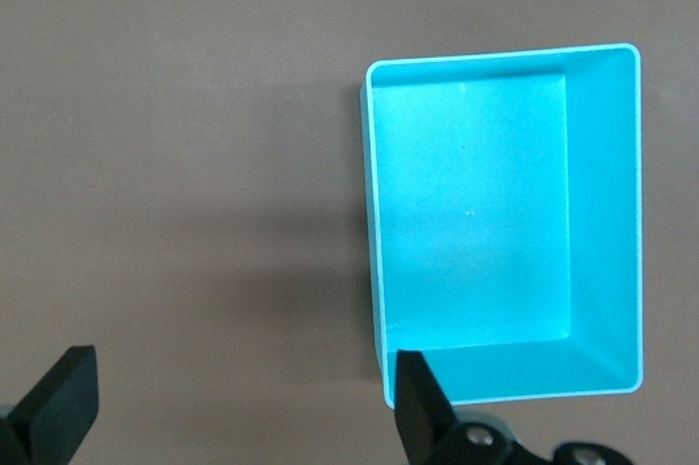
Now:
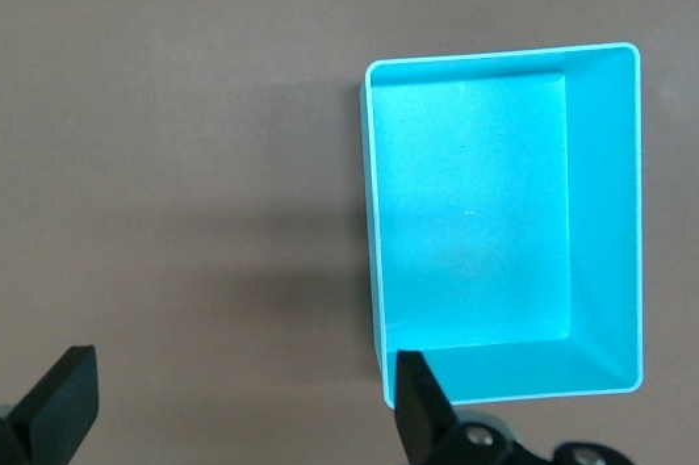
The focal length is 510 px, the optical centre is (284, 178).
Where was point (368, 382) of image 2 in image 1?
[368, 383]
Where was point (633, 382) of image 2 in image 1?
[634, 383]
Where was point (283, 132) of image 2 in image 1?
[283, 132]
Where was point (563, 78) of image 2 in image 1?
[563, 78]
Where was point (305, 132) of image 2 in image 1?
[306, 132]
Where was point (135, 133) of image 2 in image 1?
[136, 133]
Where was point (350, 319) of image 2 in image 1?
[350, 320]
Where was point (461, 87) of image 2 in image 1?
[462, 87]
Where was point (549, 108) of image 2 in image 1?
[550, 109]
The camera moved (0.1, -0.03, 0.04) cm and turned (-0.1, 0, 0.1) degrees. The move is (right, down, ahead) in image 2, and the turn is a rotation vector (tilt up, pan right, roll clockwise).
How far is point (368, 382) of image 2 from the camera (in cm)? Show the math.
Match in image 1: (368, 383)
Lens distortion: small
Corrected for the turn = (368, 383) rotated by (0.1, 0, -0.1) degrees = (368, 382)
Disparity in x = 368 − 368 = 0 px, too small to triangulate
Depth by eye ≈ 56.8 cm
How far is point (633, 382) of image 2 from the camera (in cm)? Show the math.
Match in image 1: (634, 383)
Lens distortion: small
Corrected for the turn = (634, 383) rotated by (0.1, 0, -0.1) degrees = (634, 381)
Disparity in x = 634 − 633 = 1 px, too small to triangulate
Depth by eye ≈ 46.3 cm
